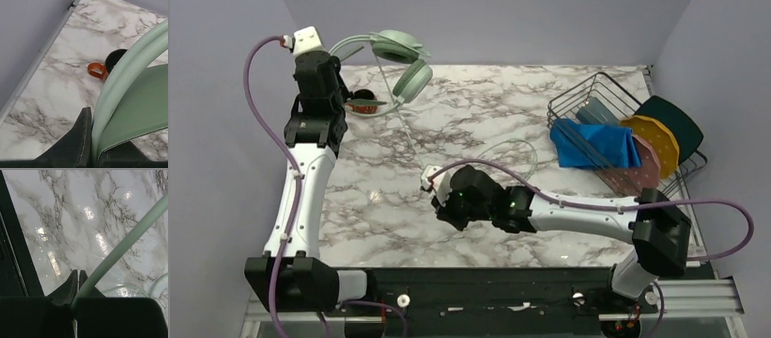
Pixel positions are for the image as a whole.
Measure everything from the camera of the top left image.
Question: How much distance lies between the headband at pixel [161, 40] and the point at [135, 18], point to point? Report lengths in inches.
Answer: 19.8 in.

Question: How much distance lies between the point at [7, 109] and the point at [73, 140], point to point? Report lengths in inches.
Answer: 16.3 in.

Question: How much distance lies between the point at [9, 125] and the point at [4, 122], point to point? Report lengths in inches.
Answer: 0.4 in.

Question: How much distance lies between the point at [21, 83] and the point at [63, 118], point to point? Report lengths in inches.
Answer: 4.5 in.

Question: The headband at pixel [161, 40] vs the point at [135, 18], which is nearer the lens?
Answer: The headband at pixel [161, 40].

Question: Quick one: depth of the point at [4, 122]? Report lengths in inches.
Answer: 18.8 in.

